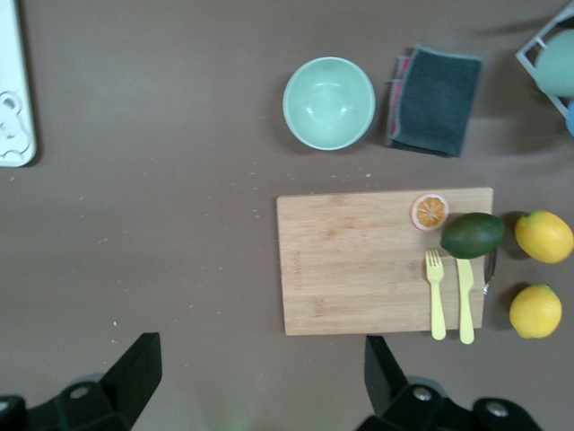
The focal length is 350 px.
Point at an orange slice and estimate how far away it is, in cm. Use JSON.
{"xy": [429, 211], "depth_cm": 52.7}
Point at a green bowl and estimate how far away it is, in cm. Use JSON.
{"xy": [329, 94], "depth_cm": 49.7}
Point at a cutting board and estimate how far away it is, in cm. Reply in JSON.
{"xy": [353, 278], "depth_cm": 56.1}
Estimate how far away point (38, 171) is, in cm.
55.1
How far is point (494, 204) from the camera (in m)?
0.540
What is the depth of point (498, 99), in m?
0.506
